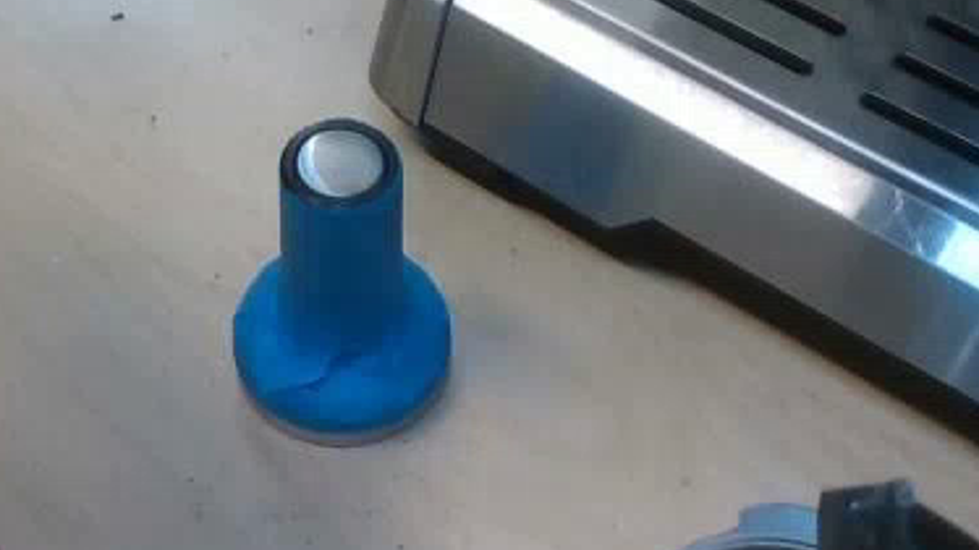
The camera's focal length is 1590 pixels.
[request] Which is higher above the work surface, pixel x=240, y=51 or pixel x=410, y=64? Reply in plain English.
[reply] It's pixel x=410, y=64.
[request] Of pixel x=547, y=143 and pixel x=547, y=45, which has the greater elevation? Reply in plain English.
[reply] Pixel x=547, y=45 is higher.
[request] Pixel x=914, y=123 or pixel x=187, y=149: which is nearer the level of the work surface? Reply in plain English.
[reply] It's pixel x=187, y=149.
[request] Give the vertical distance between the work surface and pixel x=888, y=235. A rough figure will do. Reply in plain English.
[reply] It's 5 cm up.
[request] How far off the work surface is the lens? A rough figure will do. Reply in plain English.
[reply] It's 32 cm up.
